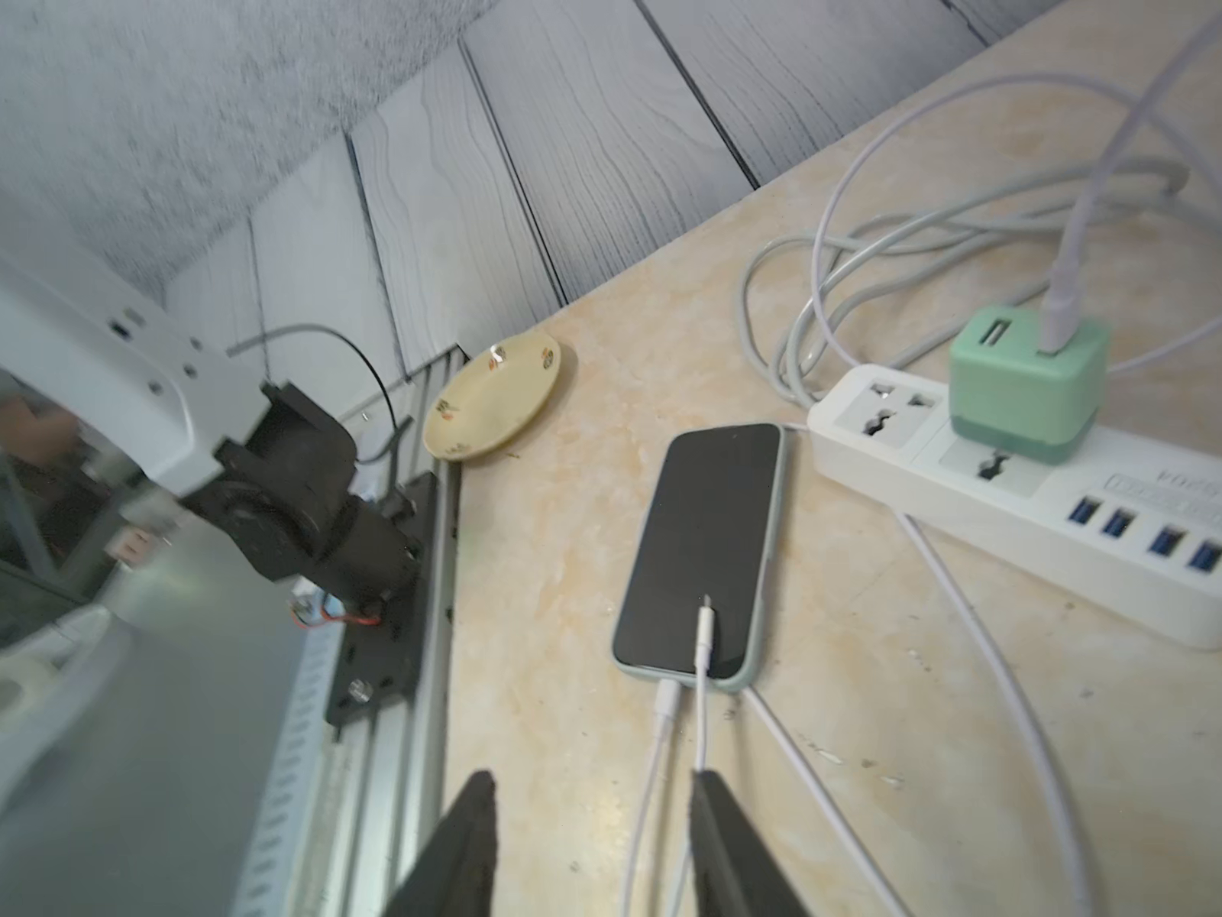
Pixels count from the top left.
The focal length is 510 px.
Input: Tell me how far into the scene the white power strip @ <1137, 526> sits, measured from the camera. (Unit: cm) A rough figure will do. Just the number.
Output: 17
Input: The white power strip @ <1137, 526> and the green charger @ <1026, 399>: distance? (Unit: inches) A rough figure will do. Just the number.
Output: 2
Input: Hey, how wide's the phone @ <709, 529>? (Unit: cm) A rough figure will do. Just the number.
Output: 7
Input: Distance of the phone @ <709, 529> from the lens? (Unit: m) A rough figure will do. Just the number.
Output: 0.27
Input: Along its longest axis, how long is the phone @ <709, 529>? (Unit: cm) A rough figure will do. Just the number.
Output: 14
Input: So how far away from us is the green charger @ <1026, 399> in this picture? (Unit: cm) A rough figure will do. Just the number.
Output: 17
